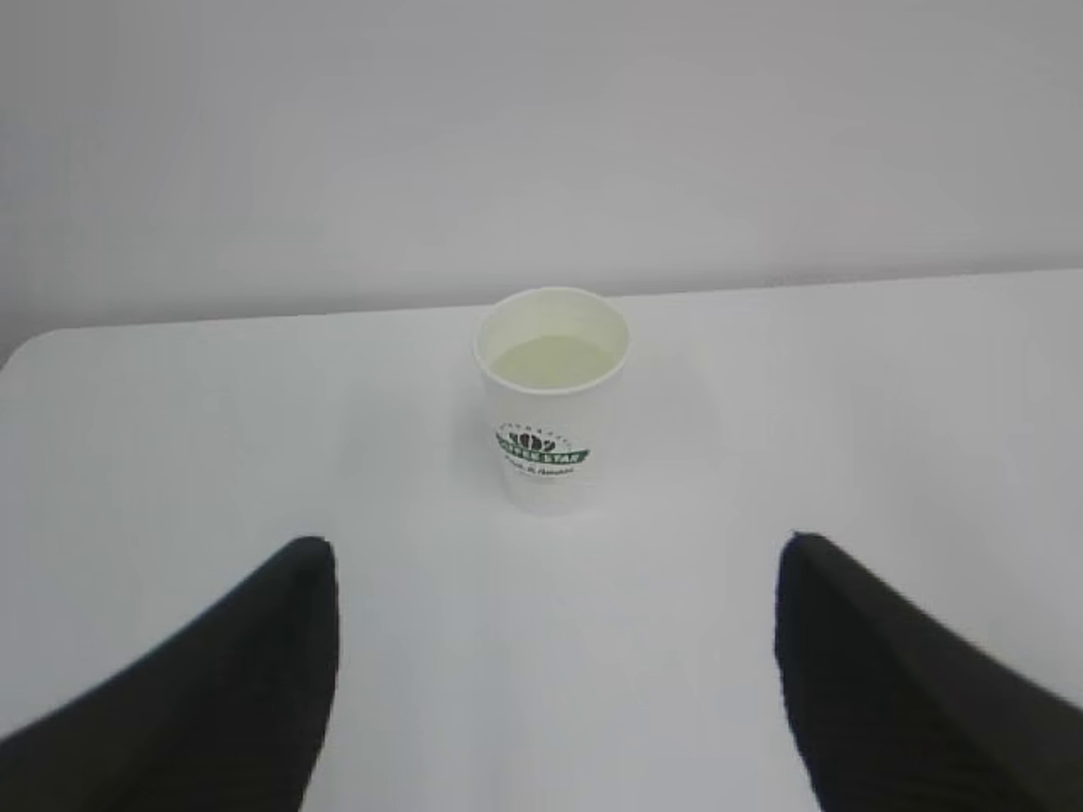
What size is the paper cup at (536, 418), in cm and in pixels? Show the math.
True span: about 12.9 cm
Opposite edges: (519, 505), (562, 288)
Span in the image = sqrt((562 - 519)^2 + (505 - 288)^2) = 221 px
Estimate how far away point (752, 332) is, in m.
0.61
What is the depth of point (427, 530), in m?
0.48
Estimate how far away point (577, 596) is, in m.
0.45
